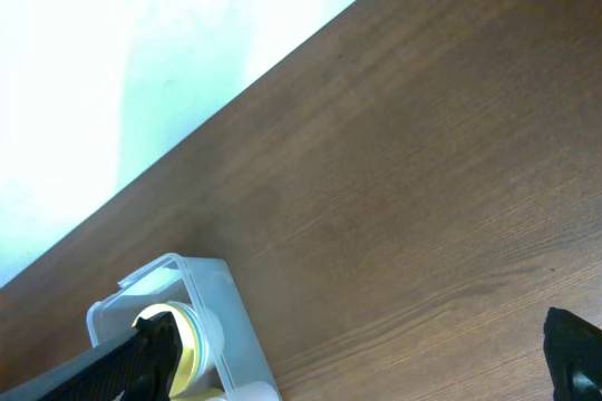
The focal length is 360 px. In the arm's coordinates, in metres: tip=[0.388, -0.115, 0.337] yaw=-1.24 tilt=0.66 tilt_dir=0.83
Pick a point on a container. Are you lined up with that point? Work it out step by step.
Container: at (190, 280)
Where the gripper would land, going straight down: (460, 268)
Error right in the picture ~ -0.315 m
Error up in the picture ~ -0.018 m
Picture right, in the arm's axes = (cos(yaw), sin(yaw)) = (cos(-1.24), sin(-1.24)) = (0.325, -0.946)
Picture up, in the arm's axes = (-sin(yaw), cos(yaw)) = (0.946, 0.325)
Move = error right * picture right + error up * picture up = -0.315 * (0.325, -0.946) + (-0.018) * (0.946, 0.325) = (-0.119, 0.292) m
Target = tip + move = (0.388, -0.115) + (-0.119, 0.292) = (0.269, 0.177) m
Length of the move = sqrt((-0.119)**2 + 0.292**2) = 0.315 m
Lined up (within 0.02 m)? 0.315 >= 0.02, so no
